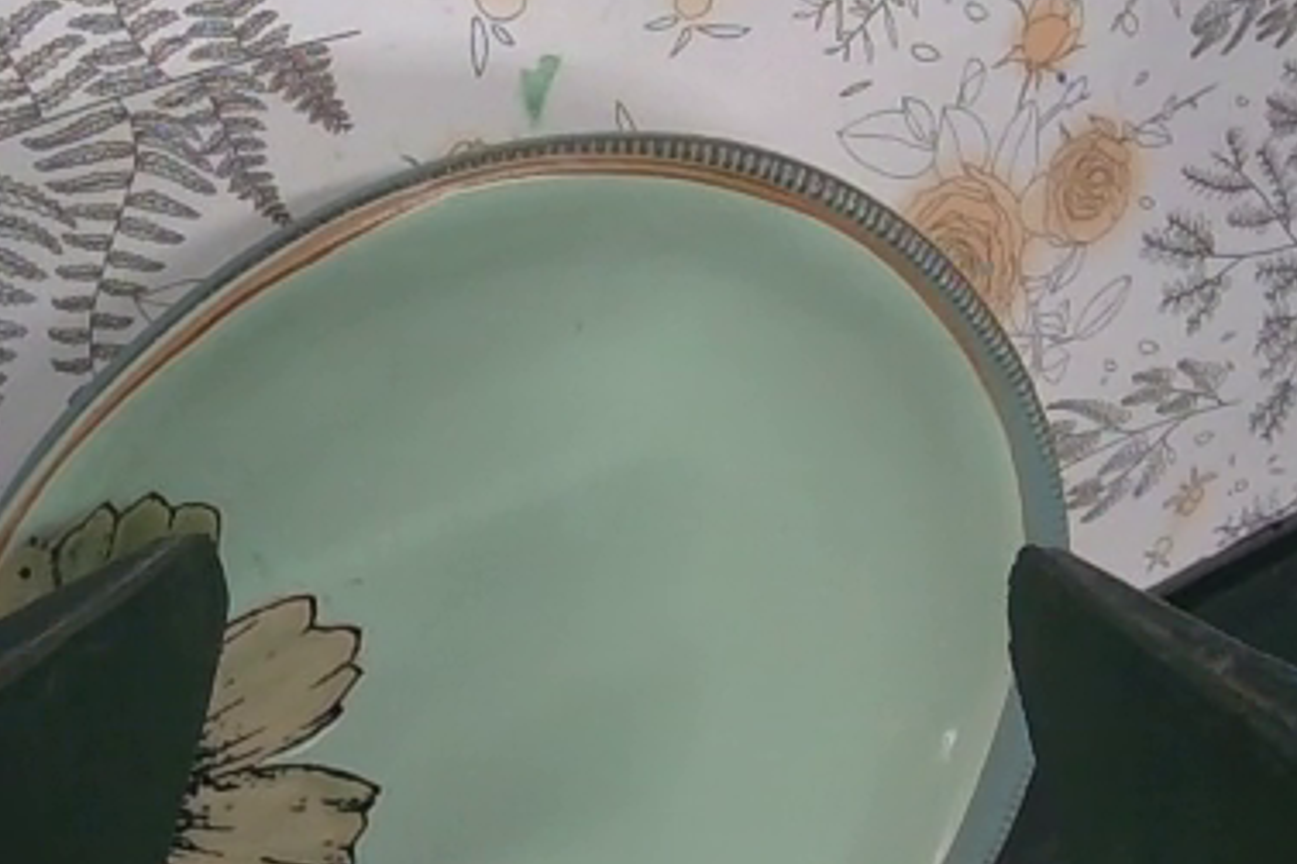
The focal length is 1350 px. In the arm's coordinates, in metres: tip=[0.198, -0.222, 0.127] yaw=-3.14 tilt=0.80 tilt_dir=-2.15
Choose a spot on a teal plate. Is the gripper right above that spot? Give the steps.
Teal plate: at (617, 466)
Going straight down, the gripper lands at: (411, 447)
Gap right in the image ≈ 0.038 m
Gap up in the image ≈ -0.009 m
Image right, in the arm's axes = (cos(yaw), sin(yaw)) = (cos(-3.14), sin(-3.14)) = (-1.000, -0.002)
Image up, in the arm's axes = (-sin(yaw), cos(yaw)) = (0.002, -1.000)
Move = gap right · image right + gap up · image up = 0.038 · (-1.000, -0.002) + (-0.009) · (0.002, -1.000) = (-0.038, 0.009) m
New position = tip + move = (0.198, -0.222) + (-0.038, 0.009) = (0.160, -0.213) m
Length of the move = √((-0.038)² + 0.009²) = 0.039 m
Lined up (within 0.02 m)? 0.039 ≥ 0.02, so no
